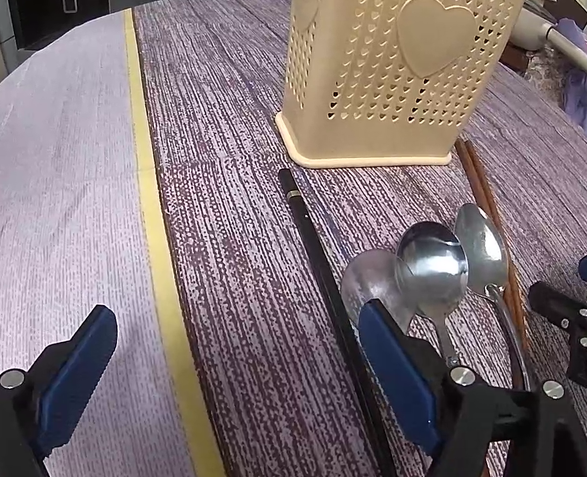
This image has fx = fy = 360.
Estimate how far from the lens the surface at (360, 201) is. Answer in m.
0.207m
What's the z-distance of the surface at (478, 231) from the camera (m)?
0.183m
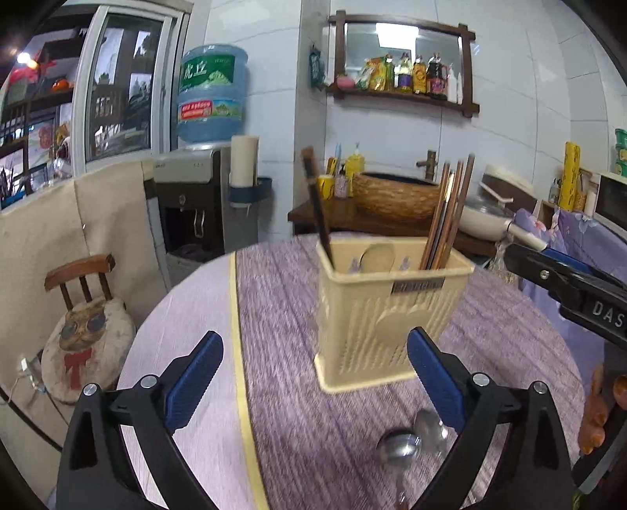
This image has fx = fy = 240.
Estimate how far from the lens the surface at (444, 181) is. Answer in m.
0.241m
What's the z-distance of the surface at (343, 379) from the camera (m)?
0.236m
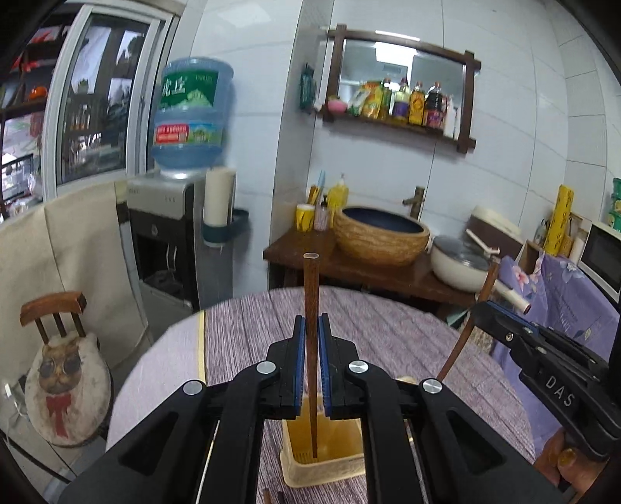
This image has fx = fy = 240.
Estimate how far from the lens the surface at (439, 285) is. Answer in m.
0.753m
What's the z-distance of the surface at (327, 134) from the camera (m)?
1.041m
